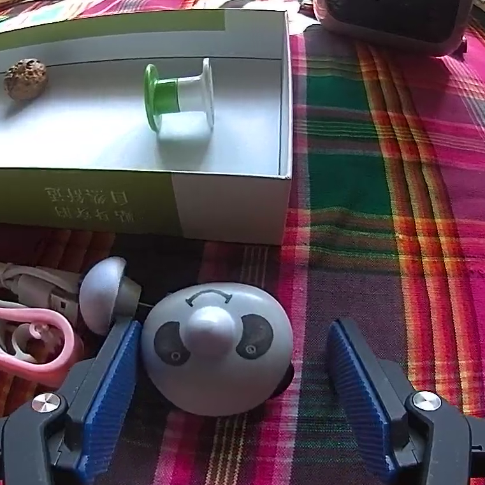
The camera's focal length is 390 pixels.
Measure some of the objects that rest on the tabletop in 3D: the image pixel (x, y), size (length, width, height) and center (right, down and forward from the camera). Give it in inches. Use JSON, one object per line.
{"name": "grey panda head toy", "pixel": [214, 349], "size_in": [1.6, 1.3, 1.1], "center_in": [-0.3, 1.3, 4.3]}

